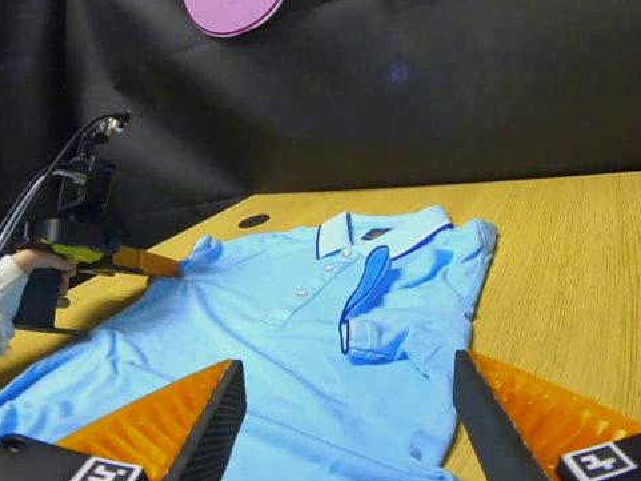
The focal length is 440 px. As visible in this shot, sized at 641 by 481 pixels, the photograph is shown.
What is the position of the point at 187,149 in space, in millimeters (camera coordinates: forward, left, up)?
(848, 282, 208)

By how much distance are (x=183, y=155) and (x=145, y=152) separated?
120mm

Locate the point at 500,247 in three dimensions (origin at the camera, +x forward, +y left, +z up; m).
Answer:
(0.409, -0.182, -0.012)

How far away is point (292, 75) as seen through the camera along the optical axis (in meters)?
0.647

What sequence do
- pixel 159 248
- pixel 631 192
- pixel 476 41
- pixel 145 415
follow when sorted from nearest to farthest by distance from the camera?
1. pixel 145 415
2. pixel 631 192
3. pixel 476 41
4. pixel 159 248

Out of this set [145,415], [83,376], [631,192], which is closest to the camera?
[145,415]

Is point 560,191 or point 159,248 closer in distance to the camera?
point 560,191

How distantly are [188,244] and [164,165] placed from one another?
0.295m

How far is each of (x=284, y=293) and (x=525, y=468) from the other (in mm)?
371

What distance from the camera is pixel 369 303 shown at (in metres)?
0.366

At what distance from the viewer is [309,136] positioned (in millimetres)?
700

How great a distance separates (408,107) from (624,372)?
0.504m

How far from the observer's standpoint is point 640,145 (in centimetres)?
44.1

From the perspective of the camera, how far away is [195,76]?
0.731 metres

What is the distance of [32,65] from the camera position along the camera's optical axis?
29.87 inches

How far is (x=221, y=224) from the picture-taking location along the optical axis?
2.447 ft

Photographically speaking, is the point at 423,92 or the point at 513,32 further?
the point at 423,92

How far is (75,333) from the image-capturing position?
17.46 inches

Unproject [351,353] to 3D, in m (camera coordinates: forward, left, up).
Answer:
(0.297, -0.021, -0.093)

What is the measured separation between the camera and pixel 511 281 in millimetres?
346

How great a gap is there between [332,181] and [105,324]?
18.07 inches

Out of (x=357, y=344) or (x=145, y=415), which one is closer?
(x=145, y=415)

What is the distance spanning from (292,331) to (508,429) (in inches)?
11.20
